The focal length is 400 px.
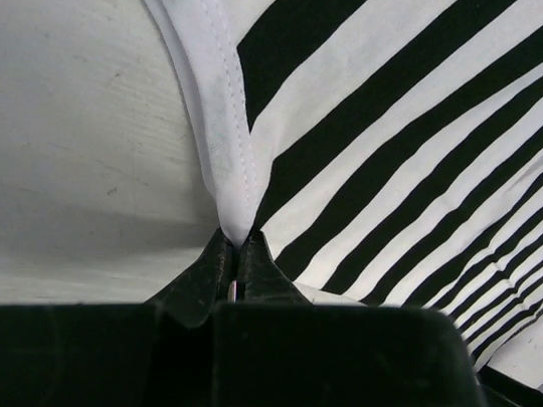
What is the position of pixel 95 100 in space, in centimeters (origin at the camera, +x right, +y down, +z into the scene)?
(-4.6, -2.7, 10.1)

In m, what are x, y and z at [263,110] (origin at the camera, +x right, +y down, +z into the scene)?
(-0.002, -0.029, 0.122)

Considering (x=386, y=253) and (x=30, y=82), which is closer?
(x=30, y=82)

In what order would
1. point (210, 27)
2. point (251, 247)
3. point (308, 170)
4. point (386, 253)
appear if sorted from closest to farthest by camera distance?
1. point (210, 27)
2. point (251, 247)
3. point (308, 170)
4. point (386, 253)

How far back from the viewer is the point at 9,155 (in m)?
0.099

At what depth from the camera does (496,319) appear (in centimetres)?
34.3

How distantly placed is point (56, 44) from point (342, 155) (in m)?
0.100

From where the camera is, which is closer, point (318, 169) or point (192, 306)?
point (192, 306)

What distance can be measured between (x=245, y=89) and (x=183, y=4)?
0.030 meters

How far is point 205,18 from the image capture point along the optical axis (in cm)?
9.7

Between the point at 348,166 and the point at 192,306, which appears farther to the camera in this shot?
the point at 348,166

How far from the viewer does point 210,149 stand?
12.0 cm

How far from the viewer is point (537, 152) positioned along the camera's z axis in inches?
8.26

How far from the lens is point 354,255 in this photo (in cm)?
19.4

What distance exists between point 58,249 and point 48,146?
0.037 metres

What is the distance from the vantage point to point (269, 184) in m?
0.142

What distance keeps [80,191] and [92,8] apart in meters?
0.051

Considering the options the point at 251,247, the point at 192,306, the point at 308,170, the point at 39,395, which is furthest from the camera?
the point at 308,170

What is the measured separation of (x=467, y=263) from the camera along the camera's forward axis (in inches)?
10.00

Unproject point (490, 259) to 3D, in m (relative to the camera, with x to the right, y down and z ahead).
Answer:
(0.146, 0.037, 0.267)

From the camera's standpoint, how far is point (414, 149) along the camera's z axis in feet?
0.547

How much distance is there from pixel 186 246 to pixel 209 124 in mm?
52

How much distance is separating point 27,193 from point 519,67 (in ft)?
0.616
